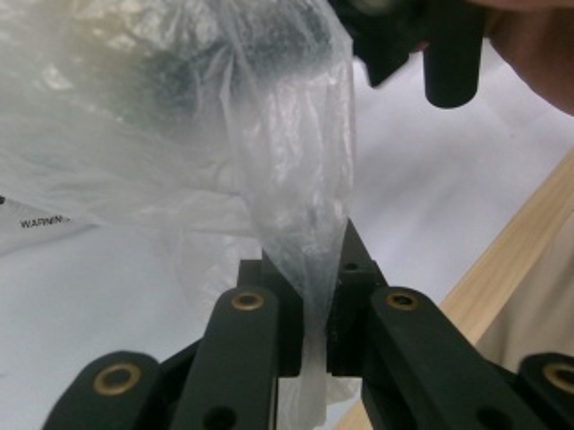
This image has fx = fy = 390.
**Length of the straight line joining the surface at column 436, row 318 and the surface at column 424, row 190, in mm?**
194 mm

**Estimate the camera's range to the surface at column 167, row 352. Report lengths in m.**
0.163 m

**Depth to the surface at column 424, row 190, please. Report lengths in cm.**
24.9 cm

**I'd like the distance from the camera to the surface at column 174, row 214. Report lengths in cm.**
17.8 cm

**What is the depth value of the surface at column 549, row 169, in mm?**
298 mm

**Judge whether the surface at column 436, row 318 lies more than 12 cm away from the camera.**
no

